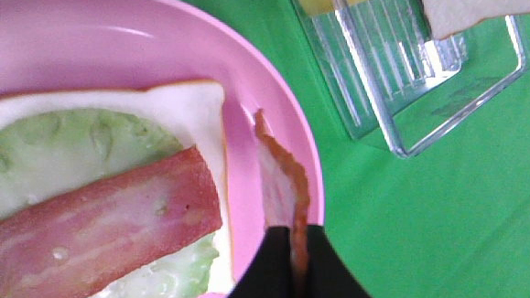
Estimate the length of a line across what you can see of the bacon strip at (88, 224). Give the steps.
True size ≈ 4.2 cm
Edge pixels: (71, 192), (116, 278)
Size in the image = √((116 - 71)² + (278 - 192)²) = 97 px
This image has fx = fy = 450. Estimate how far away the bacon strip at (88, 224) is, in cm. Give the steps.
Distance = focal length · true size / size in the image = 450 · 4.2 / 97 = 19.5 cm
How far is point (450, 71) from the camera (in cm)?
34.1
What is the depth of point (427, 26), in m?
0.326
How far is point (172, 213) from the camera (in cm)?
19.8
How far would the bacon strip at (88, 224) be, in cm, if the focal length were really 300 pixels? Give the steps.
Distance = focal length · true size / size in the image = 300 · 4.2 / 97 = 13.0 cm
